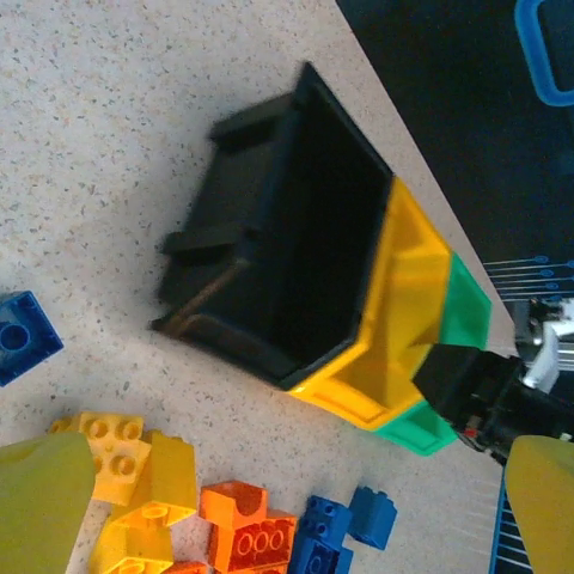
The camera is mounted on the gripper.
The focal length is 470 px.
Prompt: Sweeping a sheet leftward across the whole view, which ends up covered first: the blue lego at 11,337 or the yellow brick at 165,495?
Response: the yellow brick

Prompt: When the wrist drifts right in the image from above the yellow brick at 165,495, is it going away from or toward the blue lego at 11,337?
Response: away from

